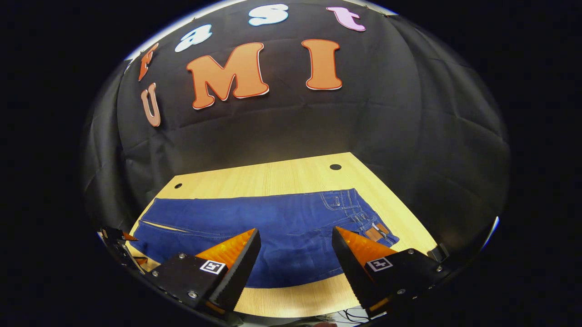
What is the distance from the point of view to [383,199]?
39.5 cm

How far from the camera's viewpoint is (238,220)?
37.4 cm

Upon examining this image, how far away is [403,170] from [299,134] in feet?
1.98

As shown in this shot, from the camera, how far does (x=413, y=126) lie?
1.660ft

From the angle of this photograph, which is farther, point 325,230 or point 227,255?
point 325,230

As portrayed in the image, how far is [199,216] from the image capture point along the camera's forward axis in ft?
1.28

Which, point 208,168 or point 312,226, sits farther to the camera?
point 208,168

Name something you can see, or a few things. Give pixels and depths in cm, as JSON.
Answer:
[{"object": "waist", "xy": [363, 218], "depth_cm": 32.6}, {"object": "bench", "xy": [273, 175], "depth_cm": 63.0}, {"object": "jeans", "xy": [264, 227], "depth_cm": 34.6}]

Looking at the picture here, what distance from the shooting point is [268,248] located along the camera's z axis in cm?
27.8

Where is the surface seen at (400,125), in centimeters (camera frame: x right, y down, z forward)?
(53.7, -23.2, 54.3)

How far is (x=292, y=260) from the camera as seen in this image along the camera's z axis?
0.24m

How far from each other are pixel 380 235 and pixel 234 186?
1.818ft

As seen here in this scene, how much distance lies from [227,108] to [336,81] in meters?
0.49

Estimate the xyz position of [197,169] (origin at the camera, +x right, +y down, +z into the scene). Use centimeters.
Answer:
(-54.6, 1.4, 71.7)

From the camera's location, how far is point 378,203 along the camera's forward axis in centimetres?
38.2

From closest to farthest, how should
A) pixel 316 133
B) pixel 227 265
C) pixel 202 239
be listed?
pixel 227 265
pixel 202 239
pixel 316 133

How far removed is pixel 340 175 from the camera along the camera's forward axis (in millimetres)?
569

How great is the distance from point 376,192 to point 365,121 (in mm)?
413
